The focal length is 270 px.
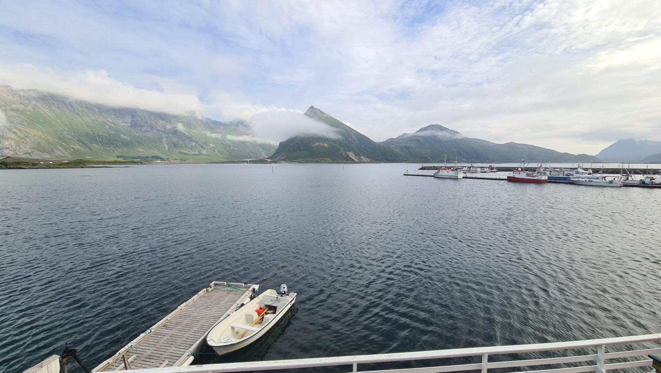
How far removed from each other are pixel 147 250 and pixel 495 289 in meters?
49.9

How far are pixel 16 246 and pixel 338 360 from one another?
64259 mm

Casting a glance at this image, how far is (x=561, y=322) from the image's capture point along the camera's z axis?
83.0 ft

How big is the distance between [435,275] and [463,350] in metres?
29.6

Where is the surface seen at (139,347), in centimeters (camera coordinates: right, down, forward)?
(-1489, 1251, 2141)

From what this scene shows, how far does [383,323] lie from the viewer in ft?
84.9

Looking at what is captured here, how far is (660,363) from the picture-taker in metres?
8.30

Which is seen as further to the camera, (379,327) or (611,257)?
(611,257)

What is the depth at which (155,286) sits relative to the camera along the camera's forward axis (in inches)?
1289

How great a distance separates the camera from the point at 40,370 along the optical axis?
9.89m

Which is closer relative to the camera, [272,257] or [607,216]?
[272,257]

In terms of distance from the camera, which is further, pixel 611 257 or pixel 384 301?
pixel 611 257

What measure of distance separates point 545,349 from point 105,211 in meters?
92.4

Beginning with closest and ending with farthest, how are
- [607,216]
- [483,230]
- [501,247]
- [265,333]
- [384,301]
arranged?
[265,333] < [384,301] < [501,247] < [483,230] < [607,216]

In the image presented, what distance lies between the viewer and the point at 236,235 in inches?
2074

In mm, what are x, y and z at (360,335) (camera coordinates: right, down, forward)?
(2606, 13132, 24172)

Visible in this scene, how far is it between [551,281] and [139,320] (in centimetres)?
4543

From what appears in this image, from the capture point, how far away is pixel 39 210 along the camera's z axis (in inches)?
2918

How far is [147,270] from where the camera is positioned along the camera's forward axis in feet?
121

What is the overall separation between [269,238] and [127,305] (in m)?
24.6

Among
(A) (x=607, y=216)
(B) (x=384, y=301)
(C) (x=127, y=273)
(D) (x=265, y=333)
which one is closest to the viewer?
(D) (x=265, y=333)

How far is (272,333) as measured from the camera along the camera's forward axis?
25.1 meters

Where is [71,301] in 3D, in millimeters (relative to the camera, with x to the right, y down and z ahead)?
(-27814, 12283, 29469)
